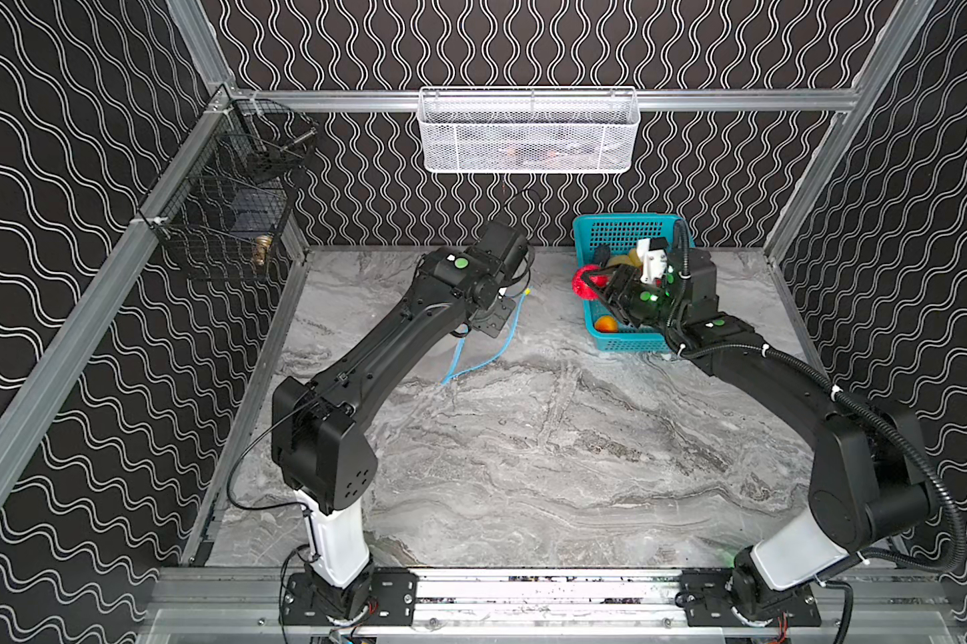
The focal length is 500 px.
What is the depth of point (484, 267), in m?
0.583
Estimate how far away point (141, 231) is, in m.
0.707
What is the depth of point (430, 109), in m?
0.942
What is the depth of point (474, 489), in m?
0.869
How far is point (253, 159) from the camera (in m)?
0.948
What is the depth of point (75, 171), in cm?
61.9
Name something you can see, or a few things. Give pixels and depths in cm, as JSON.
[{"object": "clear zip top bag", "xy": [478, 349], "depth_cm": 106.1}]
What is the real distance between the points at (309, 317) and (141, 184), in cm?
43.5
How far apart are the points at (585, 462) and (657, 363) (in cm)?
26.9
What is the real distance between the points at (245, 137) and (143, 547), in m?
0.722
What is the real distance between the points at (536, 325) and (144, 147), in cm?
75.3
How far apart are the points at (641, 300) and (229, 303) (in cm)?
78.0
